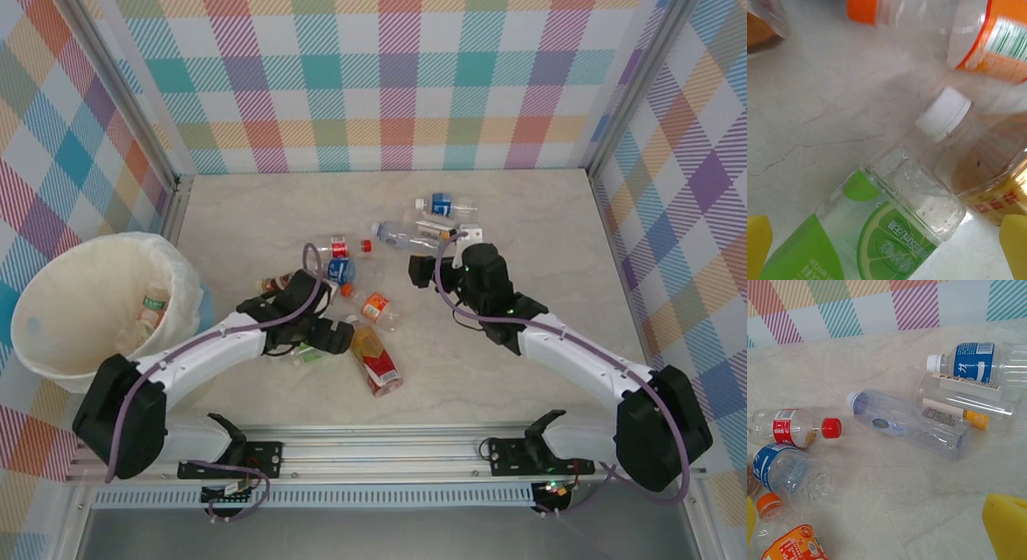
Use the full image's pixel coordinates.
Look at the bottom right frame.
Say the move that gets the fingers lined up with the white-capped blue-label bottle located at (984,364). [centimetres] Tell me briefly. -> Move the gripper 15.3 centimeters to the right and 0.7 centimeters up.
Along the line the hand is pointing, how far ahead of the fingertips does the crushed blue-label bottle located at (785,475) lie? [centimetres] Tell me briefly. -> Roughly 14.5 centimeters ahead of the tips.
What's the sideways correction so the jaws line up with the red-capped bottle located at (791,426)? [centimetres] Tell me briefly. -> I'd say 10.8 centimeters to the left.
